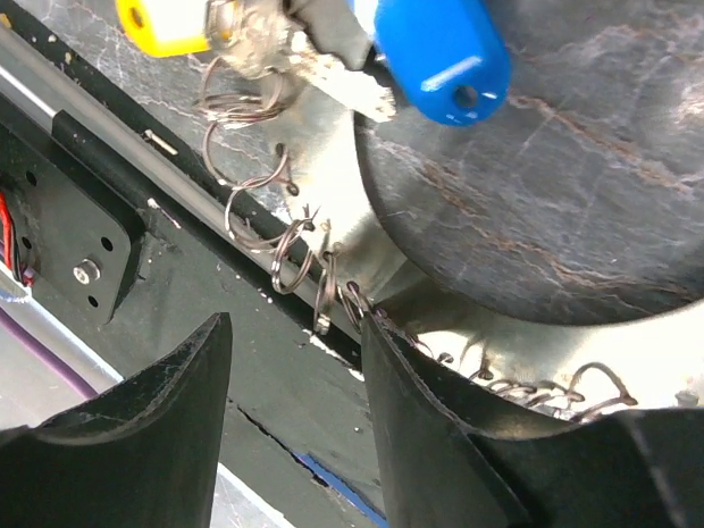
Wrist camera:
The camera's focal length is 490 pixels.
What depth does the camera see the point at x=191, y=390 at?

Approx. 9.2 cm

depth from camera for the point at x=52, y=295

Approx. 22.6 cm

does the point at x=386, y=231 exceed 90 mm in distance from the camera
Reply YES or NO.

YES

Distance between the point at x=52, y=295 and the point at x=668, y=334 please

Approx. 24.3 cm

